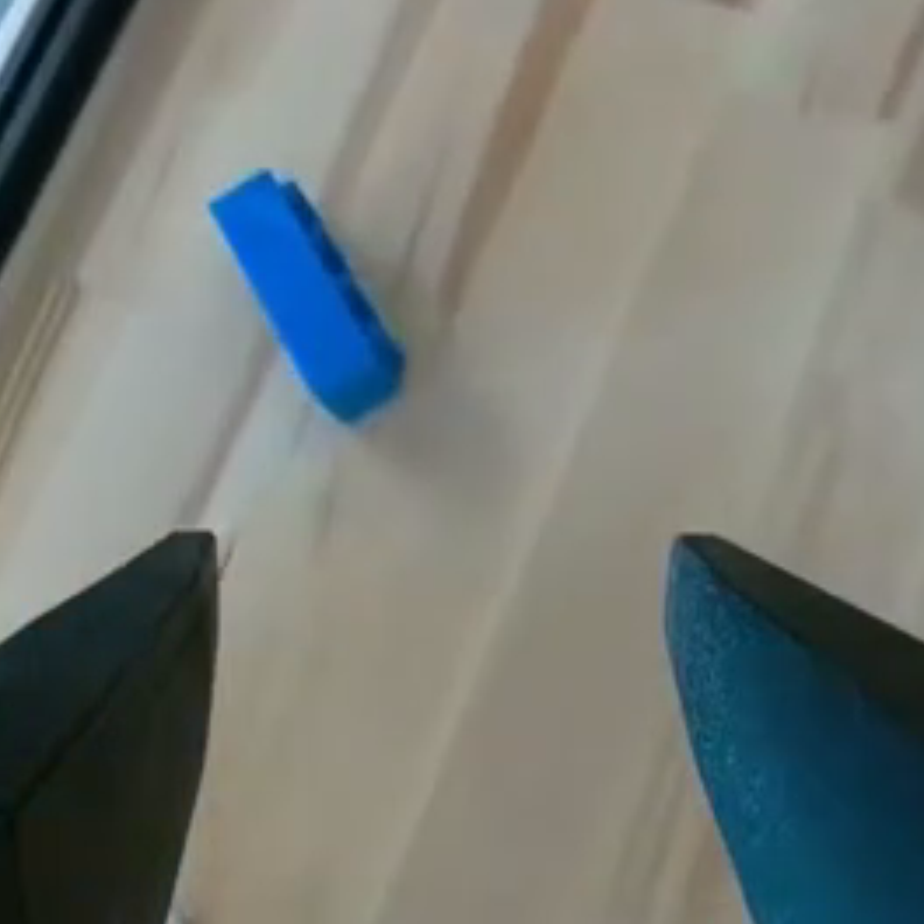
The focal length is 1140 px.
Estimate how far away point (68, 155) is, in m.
0.359
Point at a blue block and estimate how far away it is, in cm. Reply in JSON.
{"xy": [306, 299], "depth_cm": 29.3}
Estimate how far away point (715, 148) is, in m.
0.310
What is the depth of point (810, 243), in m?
0.298
